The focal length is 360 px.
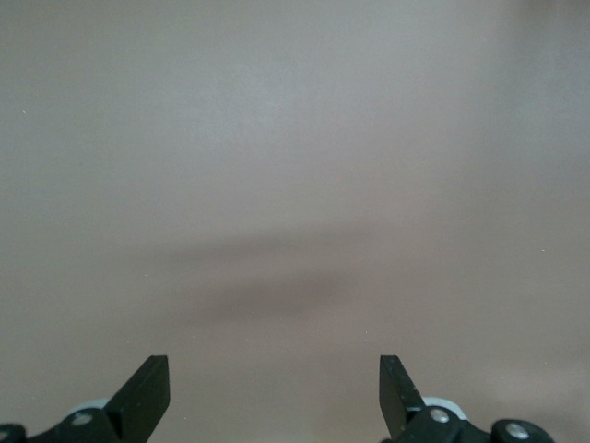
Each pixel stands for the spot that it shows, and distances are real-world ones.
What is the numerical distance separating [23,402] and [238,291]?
393 mm

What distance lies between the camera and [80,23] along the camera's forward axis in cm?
48.1

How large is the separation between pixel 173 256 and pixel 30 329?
25.4 centimetres

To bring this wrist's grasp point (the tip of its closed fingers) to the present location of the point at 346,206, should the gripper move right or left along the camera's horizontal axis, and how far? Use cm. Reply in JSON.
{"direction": "right", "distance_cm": 8.7}

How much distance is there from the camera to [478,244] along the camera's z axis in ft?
1.966

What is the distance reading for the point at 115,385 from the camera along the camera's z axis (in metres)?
0.586

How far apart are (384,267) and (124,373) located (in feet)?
1.517

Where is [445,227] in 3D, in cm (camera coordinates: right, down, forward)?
(24.4, 0.3, 58.8)

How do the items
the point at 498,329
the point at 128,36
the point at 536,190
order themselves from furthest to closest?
the point at 498,329, the point at 536,190, the point at 128,36

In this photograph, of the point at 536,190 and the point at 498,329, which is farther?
the point at 498,329

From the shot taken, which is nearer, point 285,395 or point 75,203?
point 75,203

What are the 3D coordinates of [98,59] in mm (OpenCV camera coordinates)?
(-277, -230, 492)

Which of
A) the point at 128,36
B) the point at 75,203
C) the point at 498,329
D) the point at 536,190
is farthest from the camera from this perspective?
the point at 498,329

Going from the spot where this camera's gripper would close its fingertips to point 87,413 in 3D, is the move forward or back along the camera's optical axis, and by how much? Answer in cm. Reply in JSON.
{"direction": "back", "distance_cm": 6.1}

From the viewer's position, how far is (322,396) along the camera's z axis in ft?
2.054

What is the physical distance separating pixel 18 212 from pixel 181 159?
25.0 cm

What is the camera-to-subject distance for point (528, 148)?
0.575 m

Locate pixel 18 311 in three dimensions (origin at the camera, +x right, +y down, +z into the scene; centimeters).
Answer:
(-43.1, 13.3, 54.7)

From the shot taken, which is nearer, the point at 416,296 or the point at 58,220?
the point at 58,220

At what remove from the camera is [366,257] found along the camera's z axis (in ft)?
1.918

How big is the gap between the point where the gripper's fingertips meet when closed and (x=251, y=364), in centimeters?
47.5

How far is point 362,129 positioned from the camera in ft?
1.788

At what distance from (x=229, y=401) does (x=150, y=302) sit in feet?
0.721

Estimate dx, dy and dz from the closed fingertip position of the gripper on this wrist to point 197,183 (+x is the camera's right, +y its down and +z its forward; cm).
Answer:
(-14.0, -12.6, 37.3)

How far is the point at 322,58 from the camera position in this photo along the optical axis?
52.0 cm

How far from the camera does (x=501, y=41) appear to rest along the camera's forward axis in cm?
53.9

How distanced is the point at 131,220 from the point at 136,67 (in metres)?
0.218
